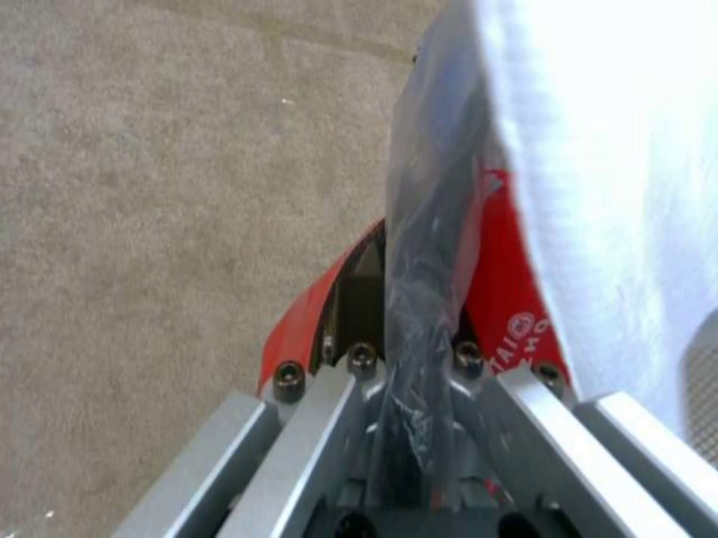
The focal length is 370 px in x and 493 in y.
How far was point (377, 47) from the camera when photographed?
2.863 ft

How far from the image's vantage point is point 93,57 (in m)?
0.554

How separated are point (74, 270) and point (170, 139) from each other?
200mm

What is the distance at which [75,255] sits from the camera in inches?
17.33

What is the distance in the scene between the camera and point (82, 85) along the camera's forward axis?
53.0 centimetres

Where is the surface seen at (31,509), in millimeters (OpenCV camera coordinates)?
(-311, 172, 343)

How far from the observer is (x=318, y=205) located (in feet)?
2.034

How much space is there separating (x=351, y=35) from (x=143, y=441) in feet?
2.450

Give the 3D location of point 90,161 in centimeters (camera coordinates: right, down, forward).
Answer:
(-36.6, -10.9, 49.1)

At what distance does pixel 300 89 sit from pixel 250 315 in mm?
378

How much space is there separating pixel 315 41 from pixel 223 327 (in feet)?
1.755

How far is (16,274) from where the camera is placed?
40.8cm

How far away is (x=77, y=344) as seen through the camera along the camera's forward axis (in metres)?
0.406

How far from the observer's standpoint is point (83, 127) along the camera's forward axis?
505 millimetres

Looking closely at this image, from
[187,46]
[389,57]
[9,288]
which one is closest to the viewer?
[9,288]

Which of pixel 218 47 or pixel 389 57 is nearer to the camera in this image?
pixel 218 47

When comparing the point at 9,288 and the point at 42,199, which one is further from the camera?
the point at 42,199

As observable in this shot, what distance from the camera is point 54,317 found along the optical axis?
0.407 metres

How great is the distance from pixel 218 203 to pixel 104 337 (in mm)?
202

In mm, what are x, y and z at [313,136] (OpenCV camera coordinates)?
(-86, -183, 677)

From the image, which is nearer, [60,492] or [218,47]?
[60,492]

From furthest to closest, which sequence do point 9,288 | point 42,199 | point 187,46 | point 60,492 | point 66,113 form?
1. point 187,46
2. point 66,113
3. point 42,199
4. point 9,288
5. point 60,492

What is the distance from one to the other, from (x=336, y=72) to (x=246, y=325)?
47.5 centimetres
